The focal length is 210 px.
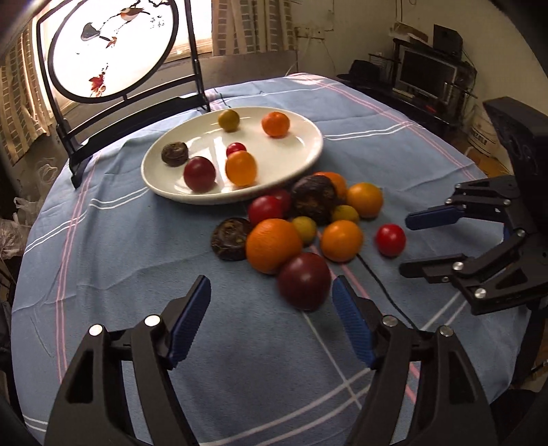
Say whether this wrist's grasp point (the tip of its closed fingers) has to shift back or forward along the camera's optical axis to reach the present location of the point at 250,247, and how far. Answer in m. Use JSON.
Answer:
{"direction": "forward", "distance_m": 0.026}

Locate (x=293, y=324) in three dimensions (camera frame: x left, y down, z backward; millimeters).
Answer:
(-17, 74, -145)

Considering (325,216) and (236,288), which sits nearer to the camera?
(236,288)

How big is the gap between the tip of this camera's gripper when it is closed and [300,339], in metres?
0.05

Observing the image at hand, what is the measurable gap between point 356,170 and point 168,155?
266 millimetres

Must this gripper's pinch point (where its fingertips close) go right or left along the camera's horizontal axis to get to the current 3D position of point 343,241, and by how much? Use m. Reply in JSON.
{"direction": "right", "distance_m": 0.059}

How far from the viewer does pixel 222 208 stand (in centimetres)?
22.7

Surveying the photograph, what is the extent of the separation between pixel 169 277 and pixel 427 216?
9.51 inches

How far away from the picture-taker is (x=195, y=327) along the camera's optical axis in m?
0.09

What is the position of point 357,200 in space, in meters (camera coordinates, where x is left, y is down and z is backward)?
(-0.086, -0.025, -0.197)

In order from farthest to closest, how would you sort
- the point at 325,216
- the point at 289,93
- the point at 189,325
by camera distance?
the point at 289,93 > the point at 325,216 > the point at 189,325

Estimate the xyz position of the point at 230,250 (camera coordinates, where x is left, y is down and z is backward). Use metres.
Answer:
(0.034, 0.021, -0.176)

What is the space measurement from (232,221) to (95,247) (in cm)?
18.4

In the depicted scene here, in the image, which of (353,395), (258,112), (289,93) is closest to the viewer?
(353,395)

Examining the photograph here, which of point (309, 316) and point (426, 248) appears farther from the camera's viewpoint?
point (426, 248)

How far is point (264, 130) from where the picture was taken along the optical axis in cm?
30.5

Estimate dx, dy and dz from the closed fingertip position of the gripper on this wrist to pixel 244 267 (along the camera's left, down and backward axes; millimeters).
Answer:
(23, 2, -50)

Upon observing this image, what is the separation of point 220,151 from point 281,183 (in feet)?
0.49

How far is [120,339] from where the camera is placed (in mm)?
62

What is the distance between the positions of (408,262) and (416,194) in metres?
0.15

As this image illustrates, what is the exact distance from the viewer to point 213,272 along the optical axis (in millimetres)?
178

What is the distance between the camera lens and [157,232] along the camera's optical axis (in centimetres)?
20.7

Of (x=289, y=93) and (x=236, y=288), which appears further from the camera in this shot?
(x=289, y=93)

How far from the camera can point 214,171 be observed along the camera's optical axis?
0.23 m

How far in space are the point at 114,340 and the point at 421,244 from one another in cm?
25.8

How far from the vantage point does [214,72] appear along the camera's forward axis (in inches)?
34.81

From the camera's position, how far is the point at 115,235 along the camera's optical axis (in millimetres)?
207
